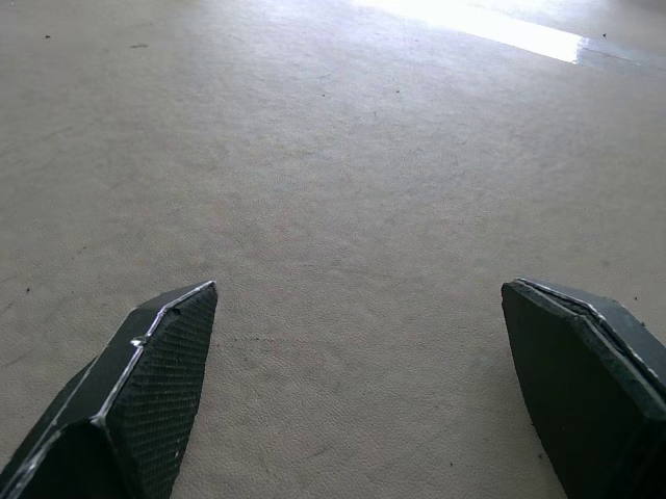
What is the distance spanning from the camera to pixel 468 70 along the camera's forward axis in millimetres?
224

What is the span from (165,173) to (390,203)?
7.9cm

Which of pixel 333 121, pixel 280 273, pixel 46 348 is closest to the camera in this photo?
pixel 46 348

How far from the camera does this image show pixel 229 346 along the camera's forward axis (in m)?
0.101

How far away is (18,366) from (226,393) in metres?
0.047

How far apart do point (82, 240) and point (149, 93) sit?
0.315 ft

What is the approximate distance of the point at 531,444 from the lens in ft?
0.290

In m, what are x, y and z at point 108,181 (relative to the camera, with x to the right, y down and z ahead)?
(-0.074, -0.023, 0.139)

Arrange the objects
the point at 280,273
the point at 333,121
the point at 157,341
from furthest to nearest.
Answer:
the point at 333,121, the point at 280,273, the point at 157,341

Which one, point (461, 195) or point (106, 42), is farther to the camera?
point (106, 42)

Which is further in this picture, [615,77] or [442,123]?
[615,77]

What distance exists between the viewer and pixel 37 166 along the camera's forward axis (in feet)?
0.467

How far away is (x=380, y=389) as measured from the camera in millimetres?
96

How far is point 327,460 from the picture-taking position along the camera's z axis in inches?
3.34

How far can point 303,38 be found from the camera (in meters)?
0.243

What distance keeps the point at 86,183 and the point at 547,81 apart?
8.97 inches

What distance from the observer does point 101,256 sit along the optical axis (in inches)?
4.53

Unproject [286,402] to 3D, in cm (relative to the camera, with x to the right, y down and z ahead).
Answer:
(-0.9, 3.5, 9.2)

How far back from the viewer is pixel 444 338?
0.106 meters

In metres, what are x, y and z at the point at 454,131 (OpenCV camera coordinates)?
(0.055, -0.051, 0.176)

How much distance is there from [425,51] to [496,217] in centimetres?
14.8

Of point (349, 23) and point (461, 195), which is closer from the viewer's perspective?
point (461, 195)

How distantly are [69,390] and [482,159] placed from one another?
0.154 metres
